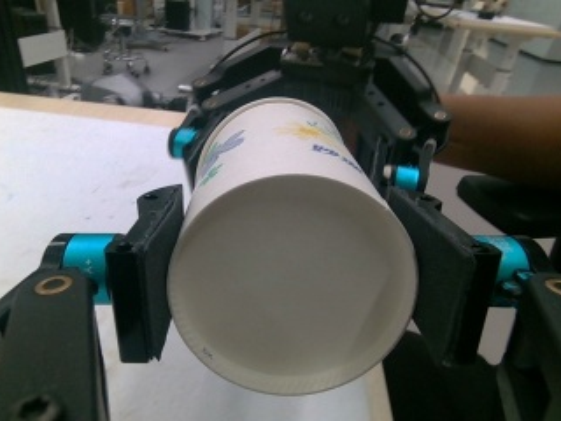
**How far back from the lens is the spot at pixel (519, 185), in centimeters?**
35.5

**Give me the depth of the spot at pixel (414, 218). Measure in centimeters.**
9.2

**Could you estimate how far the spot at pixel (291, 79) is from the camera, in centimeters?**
20.9

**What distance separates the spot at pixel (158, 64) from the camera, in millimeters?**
3340

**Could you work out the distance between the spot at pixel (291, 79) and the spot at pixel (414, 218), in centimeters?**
14.1

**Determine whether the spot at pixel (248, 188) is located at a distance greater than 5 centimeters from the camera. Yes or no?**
yes

